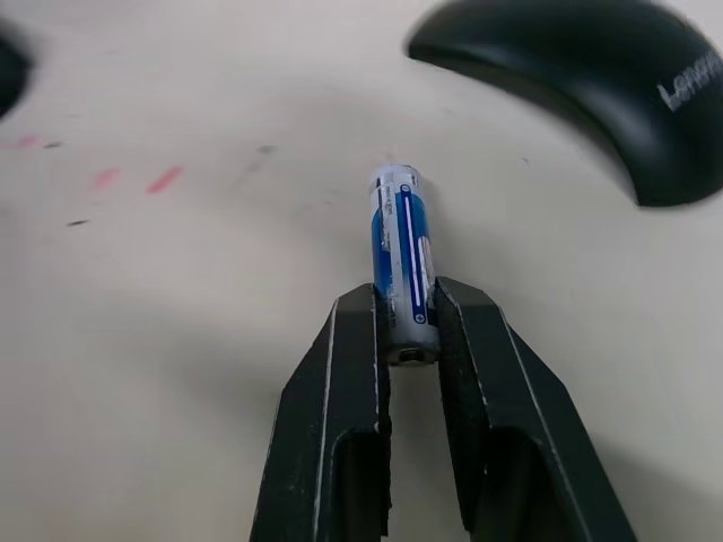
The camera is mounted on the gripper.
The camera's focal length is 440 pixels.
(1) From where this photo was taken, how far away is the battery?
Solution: 4 inches
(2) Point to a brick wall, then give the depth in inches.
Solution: not in view
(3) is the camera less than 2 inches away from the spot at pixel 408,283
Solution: no
